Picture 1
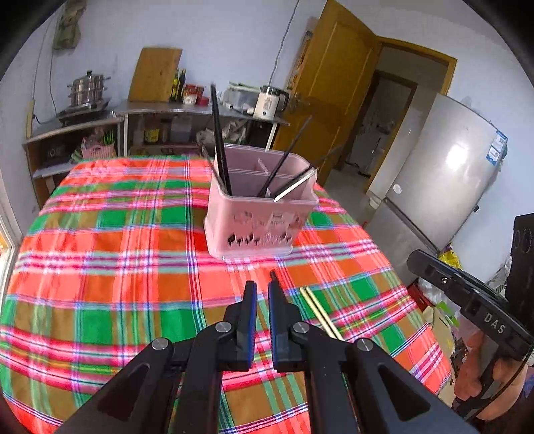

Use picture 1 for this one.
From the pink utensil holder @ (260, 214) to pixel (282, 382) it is 214 millimetres.
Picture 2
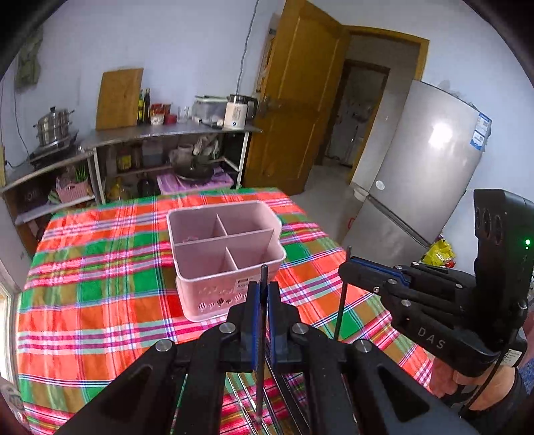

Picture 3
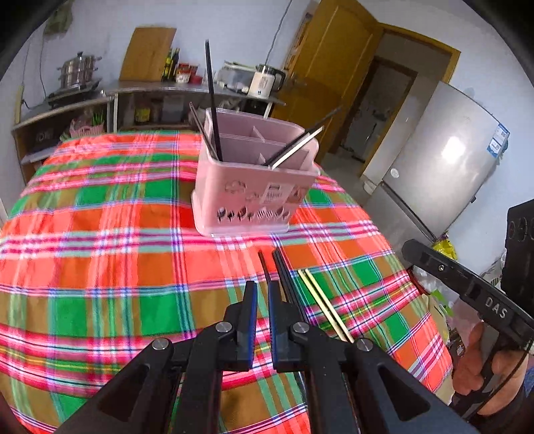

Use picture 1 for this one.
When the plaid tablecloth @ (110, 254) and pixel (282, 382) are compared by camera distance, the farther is the plaid tablecloth @ (110, 254).
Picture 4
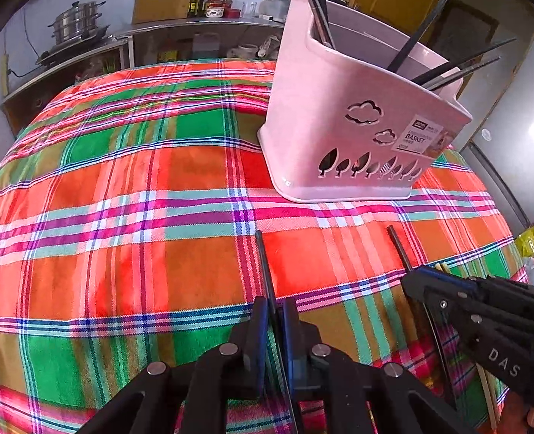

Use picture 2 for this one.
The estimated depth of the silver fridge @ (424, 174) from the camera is 775 millimetres.
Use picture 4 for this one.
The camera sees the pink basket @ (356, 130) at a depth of 129 millimetres.
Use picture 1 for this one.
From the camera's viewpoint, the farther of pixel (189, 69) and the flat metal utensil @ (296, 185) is pixel (189, 69).
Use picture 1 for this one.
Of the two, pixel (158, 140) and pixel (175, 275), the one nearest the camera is pixel (175, 275).
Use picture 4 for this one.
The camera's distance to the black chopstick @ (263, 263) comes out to 135 millimetres.
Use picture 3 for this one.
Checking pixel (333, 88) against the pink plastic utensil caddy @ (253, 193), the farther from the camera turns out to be pixel (333, 88).
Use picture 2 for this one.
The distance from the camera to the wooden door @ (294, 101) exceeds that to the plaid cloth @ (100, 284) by 1153 millimetres.
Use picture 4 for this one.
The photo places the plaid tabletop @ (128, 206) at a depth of 140 millimetres.
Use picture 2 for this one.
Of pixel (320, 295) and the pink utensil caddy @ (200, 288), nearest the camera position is the pink utensil caddy @ (200, 288).
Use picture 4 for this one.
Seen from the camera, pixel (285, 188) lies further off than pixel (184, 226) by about 33 millimetres.
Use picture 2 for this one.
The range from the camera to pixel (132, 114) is 1021 millimetres.
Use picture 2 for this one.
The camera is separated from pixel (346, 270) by 159 millimetres.
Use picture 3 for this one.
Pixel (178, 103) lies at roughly 1164 millimetres from the camera.
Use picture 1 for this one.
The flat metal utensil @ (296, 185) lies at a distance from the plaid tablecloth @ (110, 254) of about 281 millimetres.
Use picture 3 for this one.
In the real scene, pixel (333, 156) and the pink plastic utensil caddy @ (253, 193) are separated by 3300 millimetres, point to point.
